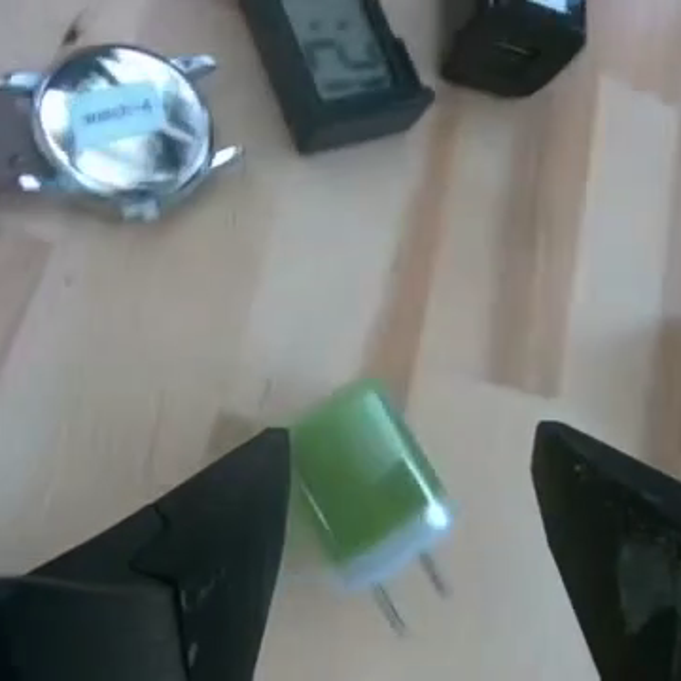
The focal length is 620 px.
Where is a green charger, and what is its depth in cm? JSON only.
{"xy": [364, 481], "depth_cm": 11.2}
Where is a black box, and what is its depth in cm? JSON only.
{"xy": [511, 44], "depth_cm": 15.5}
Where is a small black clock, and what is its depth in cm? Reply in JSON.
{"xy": [343, 59], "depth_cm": 15.0}
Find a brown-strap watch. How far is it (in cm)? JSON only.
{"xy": [116, 122], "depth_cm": 13.0}
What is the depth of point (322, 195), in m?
0.154
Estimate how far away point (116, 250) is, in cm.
13.4
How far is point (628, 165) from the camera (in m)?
0.193
